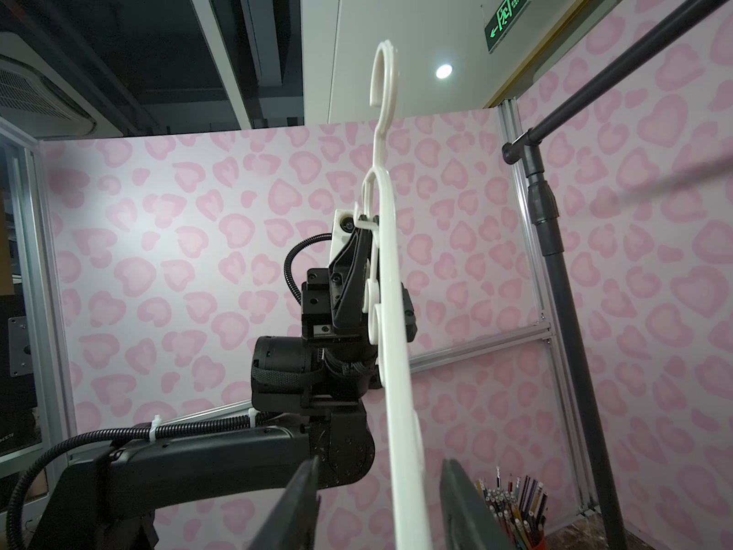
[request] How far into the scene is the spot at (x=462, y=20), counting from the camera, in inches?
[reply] 74.2 inches.
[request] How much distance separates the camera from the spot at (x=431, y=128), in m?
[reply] 0.771 meters.
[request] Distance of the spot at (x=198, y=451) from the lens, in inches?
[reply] 11.6 inches.
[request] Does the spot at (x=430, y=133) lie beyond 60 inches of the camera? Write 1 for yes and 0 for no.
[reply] 0
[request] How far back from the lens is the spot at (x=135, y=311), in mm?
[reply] 613 millimeters.
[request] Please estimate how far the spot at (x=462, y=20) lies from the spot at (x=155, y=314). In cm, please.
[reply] 223.3 centimeters.
